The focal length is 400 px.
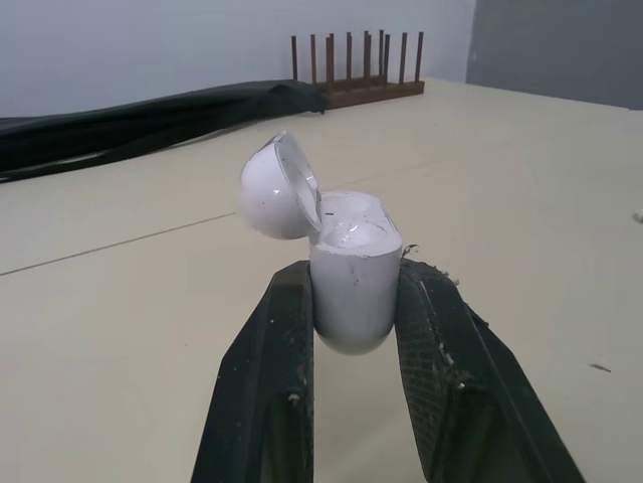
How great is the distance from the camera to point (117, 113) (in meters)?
0.451

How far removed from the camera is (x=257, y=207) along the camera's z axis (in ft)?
0.263

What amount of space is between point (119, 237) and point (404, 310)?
0.829 ft

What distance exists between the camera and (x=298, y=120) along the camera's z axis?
0.554 m

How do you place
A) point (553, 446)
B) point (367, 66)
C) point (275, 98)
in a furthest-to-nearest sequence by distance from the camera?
point (367, 66)
point (275, 98)
point (553, 446)

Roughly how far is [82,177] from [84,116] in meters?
0.090

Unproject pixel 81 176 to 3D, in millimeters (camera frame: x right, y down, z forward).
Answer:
(-242, -66, 394)

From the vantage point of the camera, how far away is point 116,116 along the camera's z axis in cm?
44.9

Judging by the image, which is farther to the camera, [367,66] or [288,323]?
[367,66]

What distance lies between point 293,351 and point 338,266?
0.022 m

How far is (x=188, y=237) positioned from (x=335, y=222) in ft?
0.697

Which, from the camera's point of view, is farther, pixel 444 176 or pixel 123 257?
pixel 444 176

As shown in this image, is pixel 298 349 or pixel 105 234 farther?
pixel 105 234

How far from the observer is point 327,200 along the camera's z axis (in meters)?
0.090

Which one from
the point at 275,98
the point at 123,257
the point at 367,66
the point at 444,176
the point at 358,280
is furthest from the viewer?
the point at 367,66

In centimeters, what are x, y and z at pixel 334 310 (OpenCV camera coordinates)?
(0.2, 1.5, 8.4)

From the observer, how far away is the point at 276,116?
0.567 meters

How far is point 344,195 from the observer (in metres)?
0.092

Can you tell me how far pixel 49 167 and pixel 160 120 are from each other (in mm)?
131

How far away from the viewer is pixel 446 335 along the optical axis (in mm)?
65

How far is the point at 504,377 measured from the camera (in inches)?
2.40

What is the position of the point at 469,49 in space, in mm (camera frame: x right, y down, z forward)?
(327, -426, 869)
